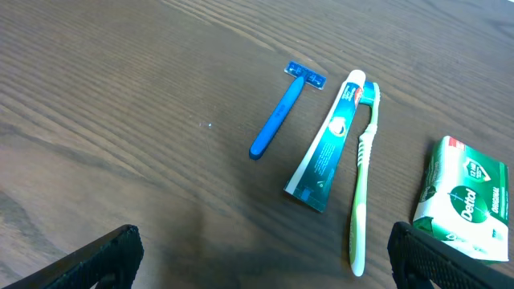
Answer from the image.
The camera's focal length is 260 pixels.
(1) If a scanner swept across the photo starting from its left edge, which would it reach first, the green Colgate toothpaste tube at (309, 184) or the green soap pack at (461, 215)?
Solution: the green Colgate toothpaste tube
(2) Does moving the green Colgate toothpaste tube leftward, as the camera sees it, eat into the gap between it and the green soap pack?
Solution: no
